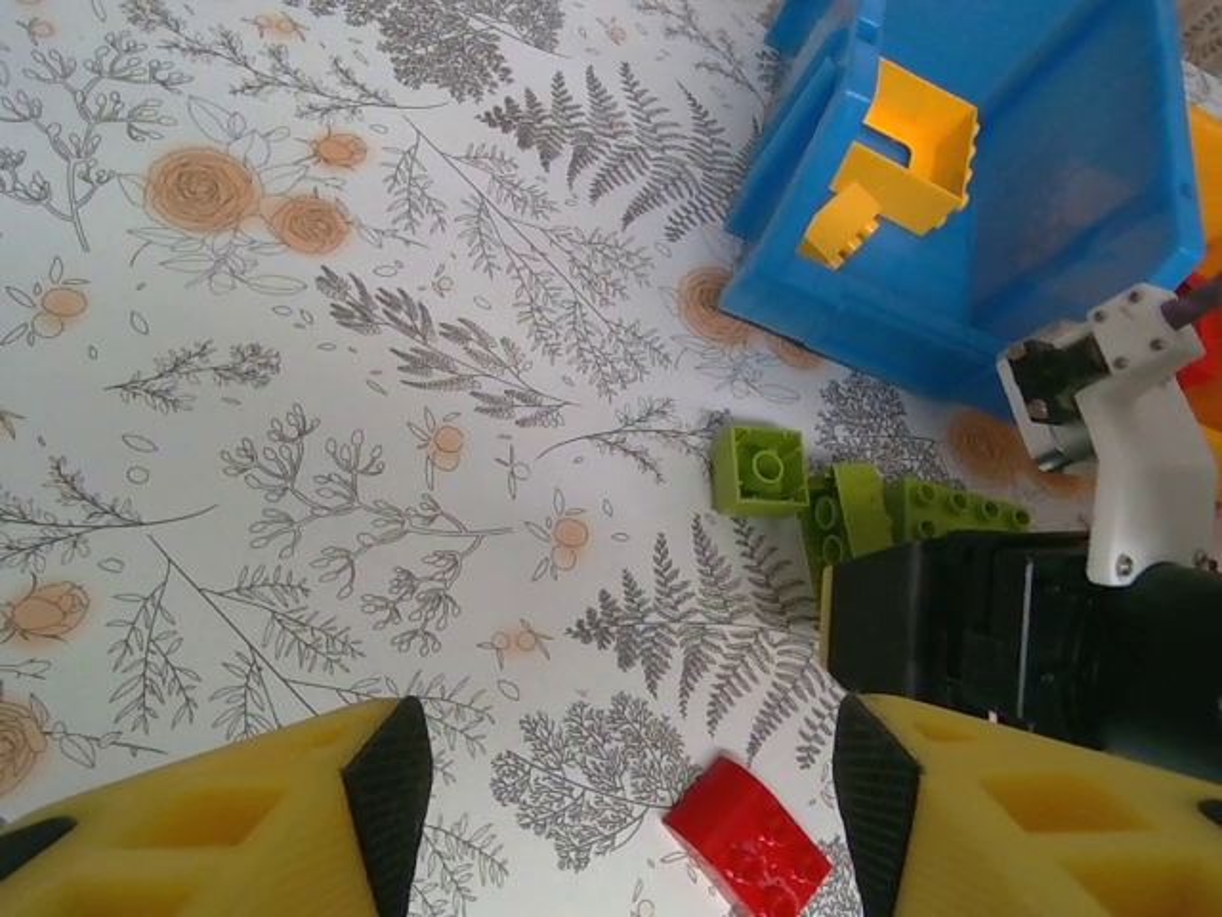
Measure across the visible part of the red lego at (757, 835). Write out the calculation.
Actual size ≈ 3.4 cm
Edge pixels: (709, 877), (786, 812)
Size in the image = √((786 − 709)² + (877 − 812)²) = 101 px
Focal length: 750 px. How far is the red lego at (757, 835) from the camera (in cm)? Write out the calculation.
Distance = focal length × actual size / size in the image = 750 × 3.4 / 101 = 25.2 cm
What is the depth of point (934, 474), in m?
0.343
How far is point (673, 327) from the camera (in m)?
0.328
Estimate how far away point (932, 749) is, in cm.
7.3
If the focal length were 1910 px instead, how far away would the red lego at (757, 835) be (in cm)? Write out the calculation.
Distance = focal length × actual size / size in the image = 1910 × 3.4 / 101 = 64.3 cm
